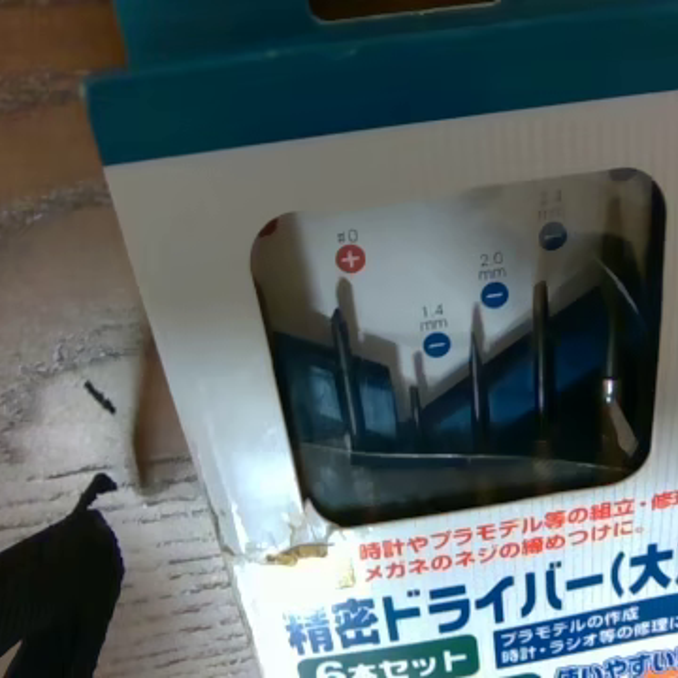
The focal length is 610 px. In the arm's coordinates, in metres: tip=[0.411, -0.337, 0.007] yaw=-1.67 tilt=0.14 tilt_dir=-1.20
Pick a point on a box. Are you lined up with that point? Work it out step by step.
Box: at (441, 194)
Spot straight below the gripper: (403, 560)
Offset right in the image ≈ 0.003 m
Offset up in the image ≈ 0.057 m
Image right, in the arm's axes = (cos(yaw), sin(yaw)) = (cos(-1.67), sin(-1.67)) = (-0.099, -0.995)
Image up, in the arm's axes = (-sin(yaw), cos(yaw)) = (0.995, -0.099)
Move = offset right × image right + offset up × image up = 0.003 × (-0.099, -0.995) + 0.057 × (0.995, -0.099) = (0.056, -0.009) m
Goal = tip + move = (0.411, -0.337) + (0.056, -0.009) = (0.467, -0.346) m
Distance to move = √(0.056² + (-0.009)²) = 0.057 m
Lined up (within 0.02 m)? 0.057 ≥ 0.02, so no
